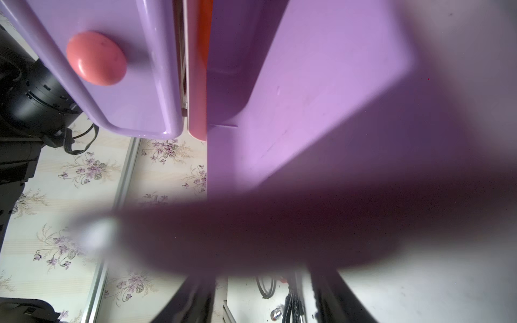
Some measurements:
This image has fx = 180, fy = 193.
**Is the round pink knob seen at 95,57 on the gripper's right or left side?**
Left

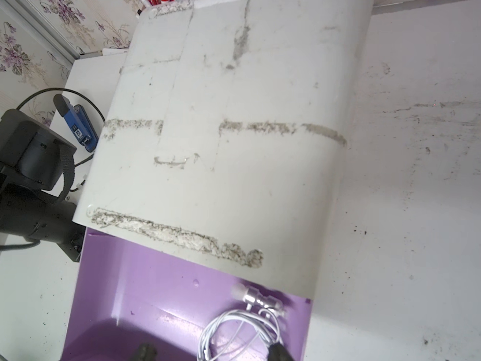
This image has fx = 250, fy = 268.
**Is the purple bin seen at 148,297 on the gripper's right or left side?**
Left

